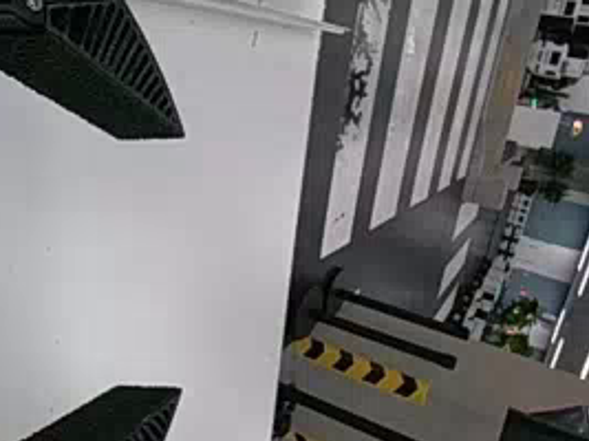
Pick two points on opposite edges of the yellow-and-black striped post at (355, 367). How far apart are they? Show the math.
Physical span ≈ 79.2 cm
Endpoints: (295, 343), (426, 395)
Apparent span = √((426 - 295)² + (395 - 343)²) = 141 px
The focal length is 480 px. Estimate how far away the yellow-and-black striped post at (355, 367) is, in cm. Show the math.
Distance = focal length × physical span / apparent span = 480 × 79.2 / 141 = 269.6 cm
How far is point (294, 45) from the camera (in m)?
0.561
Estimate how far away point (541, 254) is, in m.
14.483
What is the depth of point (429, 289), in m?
6.463
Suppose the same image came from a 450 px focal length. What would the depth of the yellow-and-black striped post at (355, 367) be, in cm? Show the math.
Distance = focal length × physical span / apparent span = 450 × 79.2 / 141 = 252.8 cm
